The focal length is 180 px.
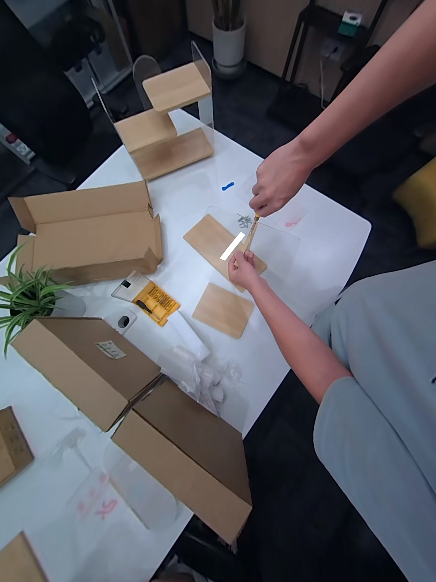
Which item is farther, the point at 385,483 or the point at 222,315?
the point at 222,315

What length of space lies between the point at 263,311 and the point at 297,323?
0.077 metres

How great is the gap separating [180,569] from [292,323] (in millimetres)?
948

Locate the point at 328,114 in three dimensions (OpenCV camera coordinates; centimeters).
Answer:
(15.6, -25.0, 26.0)

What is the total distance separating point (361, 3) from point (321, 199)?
1.604 m

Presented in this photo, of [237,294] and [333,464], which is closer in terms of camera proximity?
[333,464]

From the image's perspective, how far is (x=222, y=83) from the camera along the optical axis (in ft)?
5.730

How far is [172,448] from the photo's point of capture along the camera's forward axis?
1.246 feet

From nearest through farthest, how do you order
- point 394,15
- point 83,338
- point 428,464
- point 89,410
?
1. point 428,464
2. point 89,410
3. point 83,338
4. point 394,15

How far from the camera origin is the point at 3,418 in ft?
2.028

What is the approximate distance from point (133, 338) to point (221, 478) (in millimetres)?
489

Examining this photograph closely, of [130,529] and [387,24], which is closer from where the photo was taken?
[130,529]

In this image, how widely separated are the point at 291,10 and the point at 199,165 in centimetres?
159.1

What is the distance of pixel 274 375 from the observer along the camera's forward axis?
676 millimetres

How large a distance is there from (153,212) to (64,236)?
0.385 m

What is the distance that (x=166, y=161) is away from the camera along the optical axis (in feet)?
2.719

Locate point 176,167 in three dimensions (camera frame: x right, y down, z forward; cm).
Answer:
(-19.0, -55.6, 82.9)

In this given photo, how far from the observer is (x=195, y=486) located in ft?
1.246

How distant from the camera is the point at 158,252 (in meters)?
0.756

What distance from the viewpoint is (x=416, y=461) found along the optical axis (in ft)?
0.541

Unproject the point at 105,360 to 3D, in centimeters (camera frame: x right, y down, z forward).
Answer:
(-30.4, 18.6, 49.5)

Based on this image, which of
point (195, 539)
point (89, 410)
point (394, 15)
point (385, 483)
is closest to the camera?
point (385, 483)

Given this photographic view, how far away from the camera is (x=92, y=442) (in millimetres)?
637
